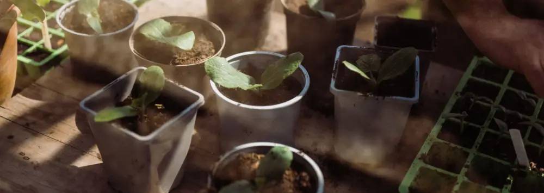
As the crow flies, the black plastic pot located at column 407, row 37 to the small plant in clear cup located at column 248, row 81 is 20.9 cm.
Along the camera's viewing axis, the white plastic pot located at column 367, row 116 is 79.2 cm out.
Out of the black plastic pot located at column 407, row 37 and the plastic pot rim located at column 163, row 126, the one further from the camera is the black plastic pot.
Measured from the camera, the small plant in clear cup located at column 248, row 81 is 79.0 cm away.
Of the spot at column 28, row 107 and the spot at column 367, row 38, nearest the camera position is the spot at column 28, row 107.
The plastic pot rim located at column 163, row 126 lies at a distance from the white plastic pot located at column 367, row 116 of about 20.2 cm.
The spot at column 462, row 0 has a depth from the camera of 88.6 cm.
